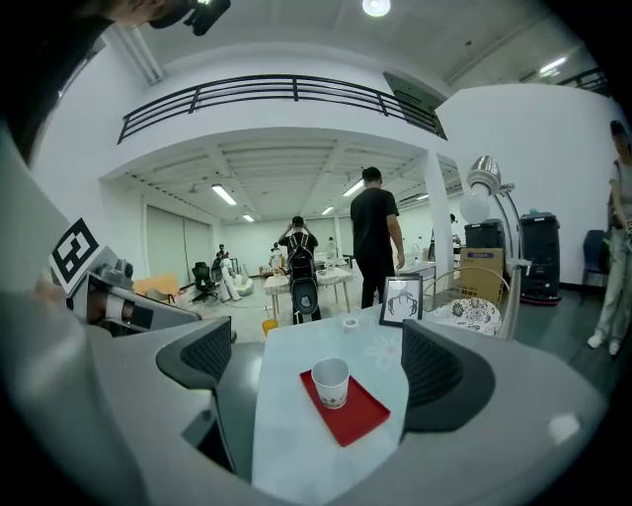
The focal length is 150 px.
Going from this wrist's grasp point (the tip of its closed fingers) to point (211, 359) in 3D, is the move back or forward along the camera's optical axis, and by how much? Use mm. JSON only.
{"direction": "back", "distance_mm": 53}

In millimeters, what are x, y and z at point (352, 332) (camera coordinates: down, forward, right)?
(287, 468, 127)

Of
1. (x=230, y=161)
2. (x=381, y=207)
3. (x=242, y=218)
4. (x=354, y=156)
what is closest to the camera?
(x=381, y=207)

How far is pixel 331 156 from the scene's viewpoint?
2313 mm

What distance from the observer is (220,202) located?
377.9cm

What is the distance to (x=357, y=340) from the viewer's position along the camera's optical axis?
42.3cm

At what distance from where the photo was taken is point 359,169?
299.2 cm

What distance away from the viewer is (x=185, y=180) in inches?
90.13

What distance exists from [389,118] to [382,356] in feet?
9.131

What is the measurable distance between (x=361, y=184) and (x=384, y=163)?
0.662m

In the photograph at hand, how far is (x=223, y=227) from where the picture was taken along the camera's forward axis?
5220 millimetres

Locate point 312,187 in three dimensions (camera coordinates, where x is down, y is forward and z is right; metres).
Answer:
(-1.609, 3.717, -0.064)

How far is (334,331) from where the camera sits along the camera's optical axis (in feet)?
1.625

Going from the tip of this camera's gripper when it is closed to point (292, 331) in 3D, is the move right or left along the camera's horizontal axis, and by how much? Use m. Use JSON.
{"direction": "left", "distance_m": 0.077}

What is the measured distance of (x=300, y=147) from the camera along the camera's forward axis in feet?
7.021

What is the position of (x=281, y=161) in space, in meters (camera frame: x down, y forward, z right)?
(-1.586, 2.450, -0.598)

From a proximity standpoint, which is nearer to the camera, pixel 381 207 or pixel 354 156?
pixel 381 207

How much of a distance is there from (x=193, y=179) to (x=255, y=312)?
9.755 ft

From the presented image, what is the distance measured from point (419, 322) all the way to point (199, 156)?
2946 mm

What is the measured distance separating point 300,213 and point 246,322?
4282 millimetres

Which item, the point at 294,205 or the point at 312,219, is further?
the point at 312,219

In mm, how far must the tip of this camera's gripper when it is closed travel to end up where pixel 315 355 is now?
377

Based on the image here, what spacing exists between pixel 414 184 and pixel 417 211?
3.683 ft

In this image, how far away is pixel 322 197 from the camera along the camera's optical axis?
446.9cm

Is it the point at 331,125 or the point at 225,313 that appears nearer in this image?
the point at 331,125

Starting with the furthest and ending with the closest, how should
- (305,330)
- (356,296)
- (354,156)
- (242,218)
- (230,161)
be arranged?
(242,218), (356,296), (354,156), (230,161), (305,330)

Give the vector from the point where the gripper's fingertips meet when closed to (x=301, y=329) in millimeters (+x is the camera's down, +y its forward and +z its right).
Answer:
(255, 424, -44)
